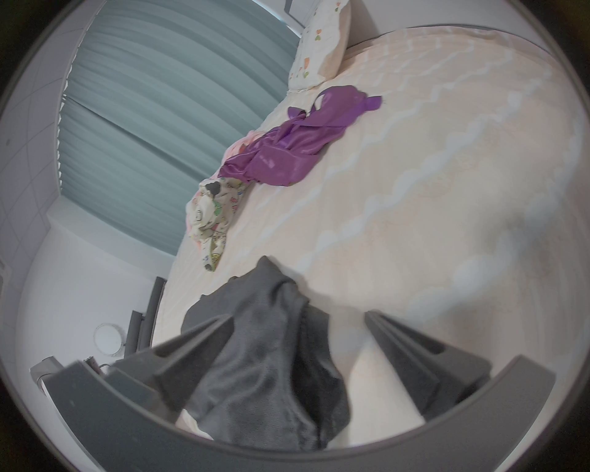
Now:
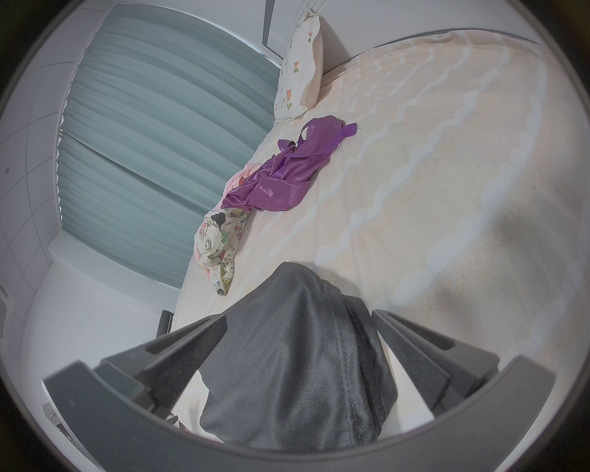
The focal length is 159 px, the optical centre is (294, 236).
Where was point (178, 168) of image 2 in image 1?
[182, 133]
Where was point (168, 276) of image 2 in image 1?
[165, 243]
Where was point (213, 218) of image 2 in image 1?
[207, 186]
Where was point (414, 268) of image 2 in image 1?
[437, 283]
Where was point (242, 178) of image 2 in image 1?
[243, 145]
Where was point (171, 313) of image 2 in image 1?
[165, 280]
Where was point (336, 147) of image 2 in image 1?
[354, 121]
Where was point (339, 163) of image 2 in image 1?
[355, 138]
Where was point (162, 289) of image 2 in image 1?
[157, 255]
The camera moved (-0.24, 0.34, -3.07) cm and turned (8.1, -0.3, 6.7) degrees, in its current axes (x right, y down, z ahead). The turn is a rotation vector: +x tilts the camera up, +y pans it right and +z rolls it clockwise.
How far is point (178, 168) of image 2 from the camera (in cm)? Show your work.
In image 1: (182, 133)
Lens distortion: too large to triangulate
Depth ≈ 128.0 cm
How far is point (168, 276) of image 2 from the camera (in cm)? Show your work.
In image 1: (165, 243)
Lens distortion: too large to triangulate
Depth ≈ 213.0 cm
